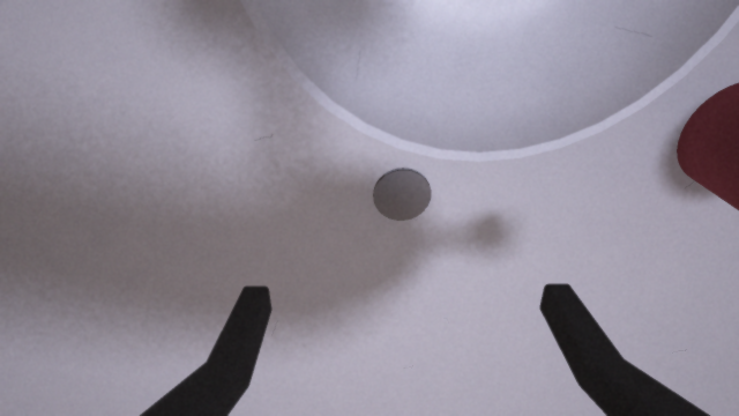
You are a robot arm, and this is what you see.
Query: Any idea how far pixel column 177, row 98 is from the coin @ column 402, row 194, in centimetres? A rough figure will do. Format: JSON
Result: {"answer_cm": 9}
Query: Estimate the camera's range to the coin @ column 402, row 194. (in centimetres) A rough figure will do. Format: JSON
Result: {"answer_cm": 18}
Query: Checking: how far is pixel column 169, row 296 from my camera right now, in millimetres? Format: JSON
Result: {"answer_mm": 202}
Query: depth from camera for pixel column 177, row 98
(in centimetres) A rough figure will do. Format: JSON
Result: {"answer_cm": 16}
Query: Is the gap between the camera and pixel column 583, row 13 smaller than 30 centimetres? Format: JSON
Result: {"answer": true}
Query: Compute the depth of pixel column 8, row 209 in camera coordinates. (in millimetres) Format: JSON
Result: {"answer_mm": 178}
